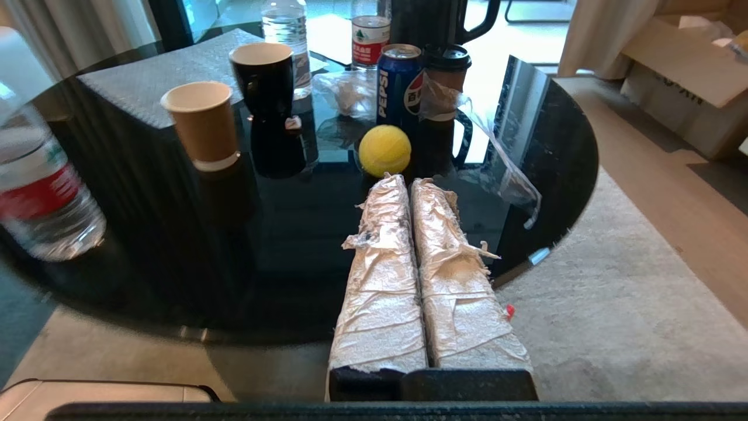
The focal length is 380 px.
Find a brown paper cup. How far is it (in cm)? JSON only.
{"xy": [203, 124], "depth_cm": 44.9}
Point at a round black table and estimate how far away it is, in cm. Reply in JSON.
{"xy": [560, 147], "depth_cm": 56.0}
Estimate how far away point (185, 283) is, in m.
0.36
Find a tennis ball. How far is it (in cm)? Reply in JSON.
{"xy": [384, 150], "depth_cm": 46.0}
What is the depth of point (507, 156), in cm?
49.6
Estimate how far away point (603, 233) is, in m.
1.05
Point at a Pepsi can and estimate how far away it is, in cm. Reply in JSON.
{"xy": [399, 88], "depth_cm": 52.4}
